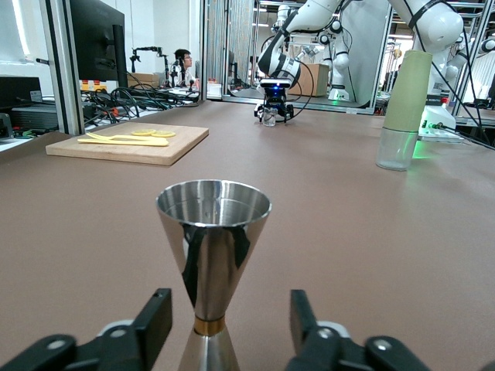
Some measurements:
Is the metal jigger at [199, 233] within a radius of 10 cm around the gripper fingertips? Yes.
